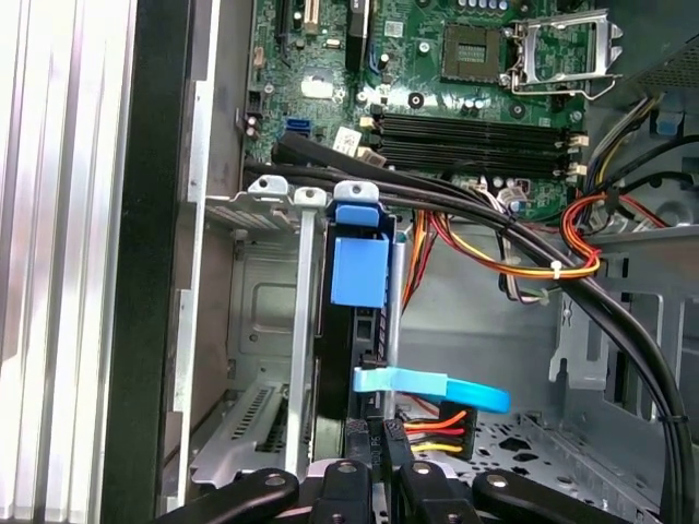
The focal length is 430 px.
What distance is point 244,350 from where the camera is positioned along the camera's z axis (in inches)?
12.51

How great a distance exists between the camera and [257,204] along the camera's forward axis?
0.185m

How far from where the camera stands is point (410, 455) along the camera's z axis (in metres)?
0.123

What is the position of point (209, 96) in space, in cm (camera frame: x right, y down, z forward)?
(-5.1, -6.2, 15.7)

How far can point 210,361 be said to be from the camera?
0.857 ft

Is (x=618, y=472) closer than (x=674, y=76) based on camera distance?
Yes

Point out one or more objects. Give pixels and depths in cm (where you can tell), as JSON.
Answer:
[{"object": "metal drive cage", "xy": [268, 326], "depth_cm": 32.0}, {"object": "blue data cable", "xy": [437, 388]}, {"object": "power connector", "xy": [437, 430]}, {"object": "disk", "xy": [338, 360], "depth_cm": 17.0}]

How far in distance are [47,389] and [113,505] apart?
224 mm

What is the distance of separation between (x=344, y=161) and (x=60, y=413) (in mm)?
283

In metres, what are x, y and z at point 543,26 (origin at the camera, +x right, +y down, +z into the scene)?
(0.140, -0.173, 0.308)

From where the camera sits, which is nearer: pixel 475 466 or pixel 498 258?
pixel 475 466

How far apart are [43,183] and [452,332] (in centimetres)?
32.7

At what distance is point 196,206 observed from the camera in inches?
6.18

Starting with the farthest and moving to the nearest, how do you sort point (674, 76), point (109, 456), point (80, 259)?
point (80, 259) → point (674, 76) → point (109, 456)

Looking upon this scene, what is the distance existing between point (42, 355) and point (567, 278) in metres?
0.362

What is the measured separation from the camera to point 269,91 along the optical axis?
1.002ft

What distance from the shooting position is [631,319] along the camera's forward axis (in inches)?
8.38

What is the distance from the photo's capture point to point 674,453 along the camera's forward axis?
19.1 centimetres
